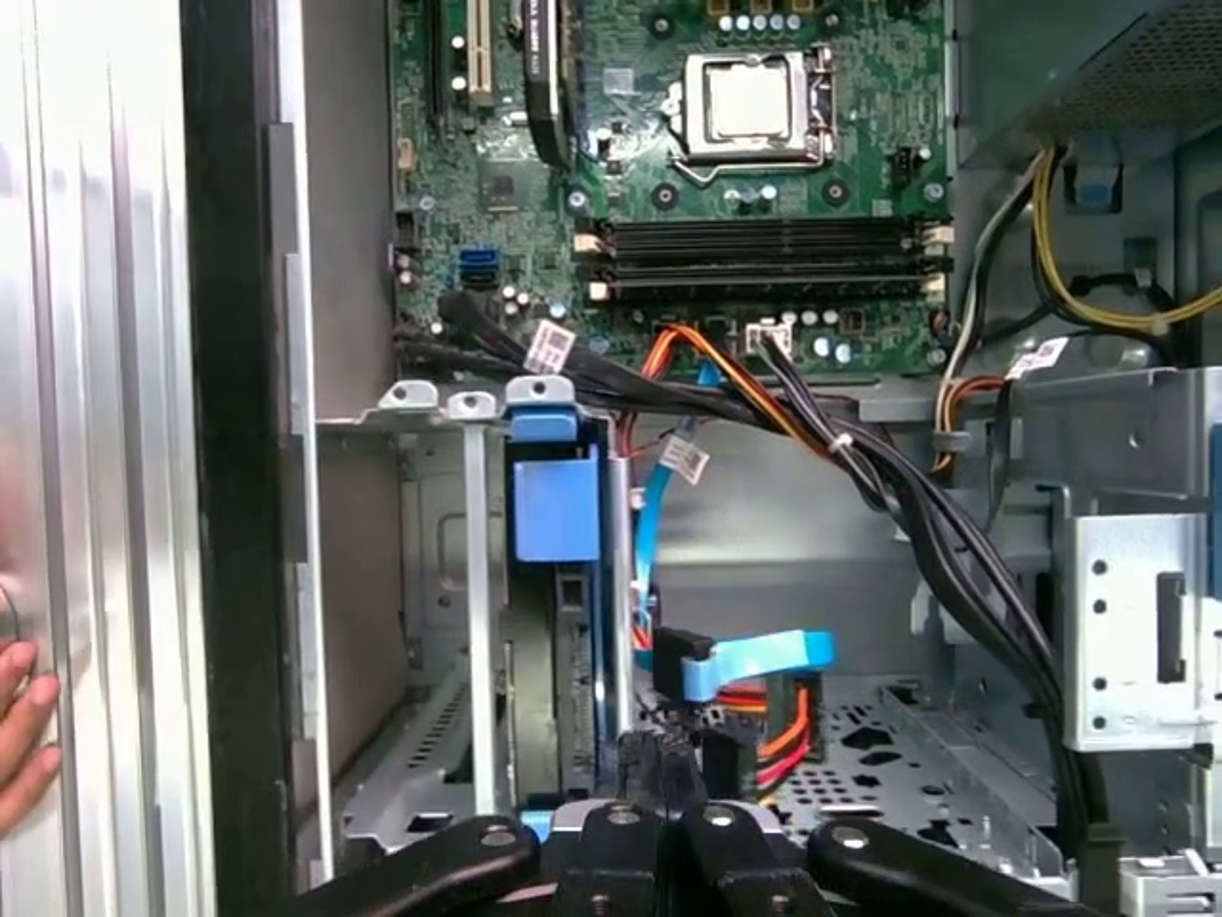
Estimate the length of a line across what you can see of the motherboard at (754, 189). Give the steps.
Actual size ≈ 24.2 cm
Edges: (396, 189), (948, 189)
Size in pixels = 948 − 396 = 552 px
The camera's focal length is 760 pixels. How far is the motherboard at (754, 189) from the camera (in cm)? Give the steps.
Depth = focal length × actual size / size in pixels = 760 × 24.2 / 552 = 33.3 cm
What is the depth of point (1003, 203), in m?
0.34
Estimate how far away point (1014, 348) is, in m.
0.34
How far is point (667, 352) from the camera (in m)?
0.30
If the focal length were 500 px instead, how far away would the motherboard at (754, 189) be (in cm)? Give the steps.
Depth = focal length × actual size / size in pixels = 500 × 24.2 / 552 = 21.9 cm
